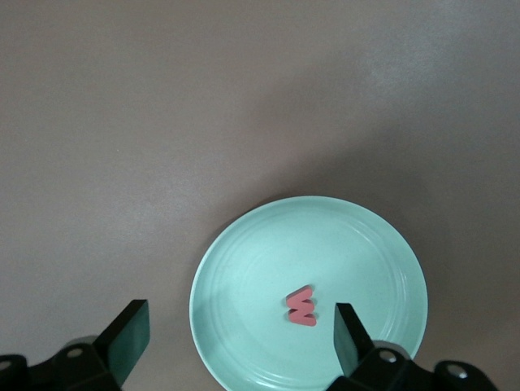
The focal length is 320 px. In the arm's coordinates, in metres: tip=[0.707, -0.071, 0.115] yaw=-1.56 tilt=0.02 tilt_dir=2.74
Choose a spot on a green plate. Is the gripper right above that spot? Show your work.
Green plate: pixel (244, 269)
Spot straight below the gripper: (251, 256)
Offset right in the picture ≈ -0.007 m
Offset up in the picture ≈ -0.012 m
Picture right, in the arm's axes = (cos(yaw), sin(yaw)) = (cos(-1.56), sin(-1.56)) = (0.011, -1.000)
Picture up, in the arm's axes = (-sin(yaw), cos(yaw)) = (1.000, 0.011)
Move = offset right × picture right + offset up × picture up = -0.007 × (0.011, -1.000) + (-0.012) × (1.000, 0.011) = (-0.012, 0.007) m
Target = tip + move = (0.707, -0.071) + (-0.012, 0.007) = (0.695, -0.064) m
Length of the move = √((-0.012)² + 0.007²) = 0.014 m
Lined up (within 0.02 m)? 0.014 < 0.02, so yes
